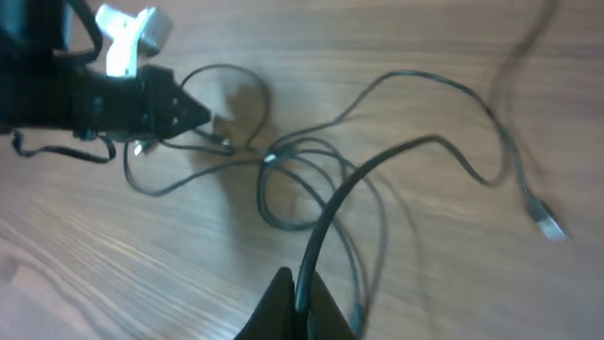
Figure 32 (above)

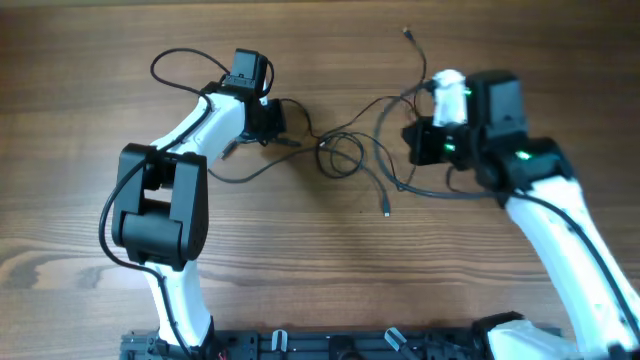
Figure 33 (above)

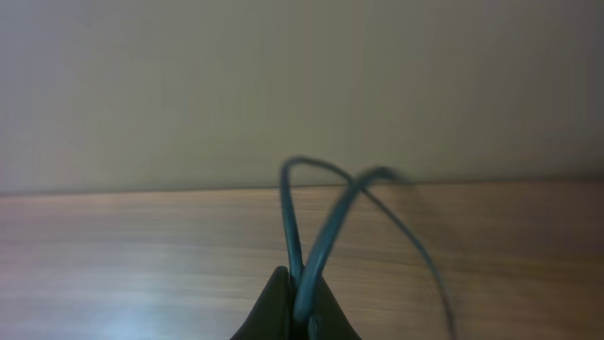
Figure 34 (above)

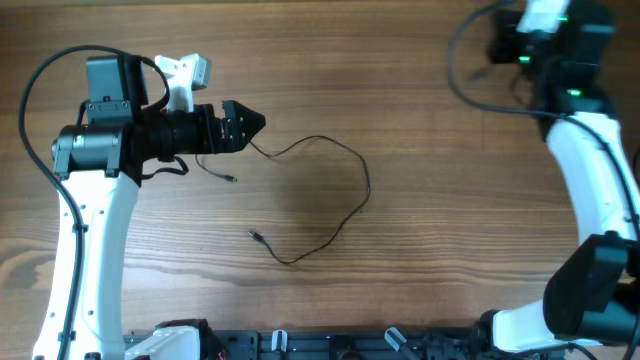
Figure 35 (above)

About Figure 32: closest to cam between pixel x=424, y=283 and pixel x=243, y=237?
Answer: pixel x=424, y=283
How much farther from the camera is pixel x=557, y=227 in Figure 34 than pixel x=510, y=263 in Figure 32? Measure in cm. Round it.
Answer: 11
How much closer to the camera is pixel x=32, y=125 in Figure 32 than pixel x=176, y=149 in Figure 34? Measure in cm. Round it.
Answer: 21
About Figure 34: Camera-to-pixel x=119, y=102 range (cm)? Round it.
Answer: 38
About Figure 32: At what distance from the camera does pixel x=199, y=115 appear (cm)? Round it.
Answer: 36
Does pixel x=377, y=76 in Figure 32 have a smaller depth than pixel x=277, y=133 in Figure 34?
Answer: yes
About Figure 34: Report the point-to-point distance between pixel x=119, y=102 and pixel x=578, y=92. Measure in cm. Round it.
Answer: 52
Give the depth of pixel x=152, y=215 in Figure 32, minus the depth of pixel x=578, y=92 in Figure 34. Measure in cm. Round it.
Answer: 9
